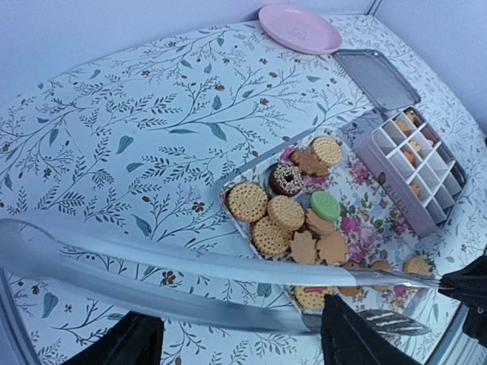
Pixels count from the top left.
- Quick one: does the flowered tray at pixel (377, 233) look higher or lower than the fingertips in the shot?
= higher
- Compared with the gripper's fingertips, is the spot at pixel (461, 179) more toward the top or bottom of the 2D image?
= top
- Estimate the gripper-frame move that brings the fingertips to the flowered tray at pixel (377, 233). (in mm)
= 191 right, 123 down, 199 forward
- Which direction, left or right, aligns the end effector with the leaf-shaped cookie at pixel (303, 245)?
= right
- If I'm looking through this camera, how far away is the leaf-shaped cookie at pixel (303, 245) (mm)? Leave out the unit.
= 282
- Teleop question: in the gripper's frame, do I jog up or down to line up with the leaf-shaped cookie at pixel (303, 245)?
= down
